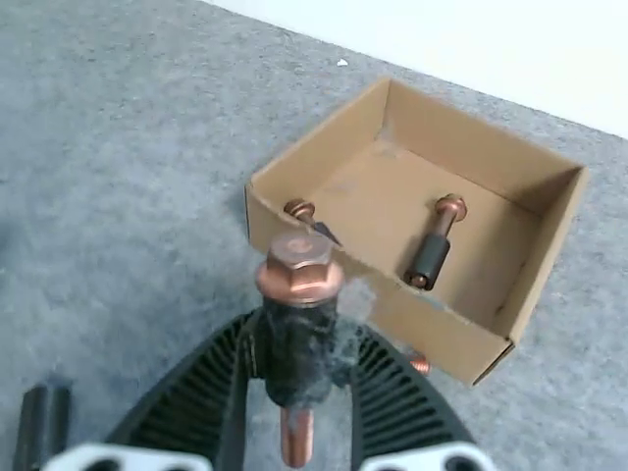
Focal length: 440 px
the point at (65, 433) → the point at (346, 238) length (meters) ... 0.177
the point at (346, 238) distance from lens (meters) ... 0.284
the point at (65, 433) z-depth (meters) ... 0.190
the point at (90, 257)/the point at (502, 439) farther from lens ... point at (90, 257)
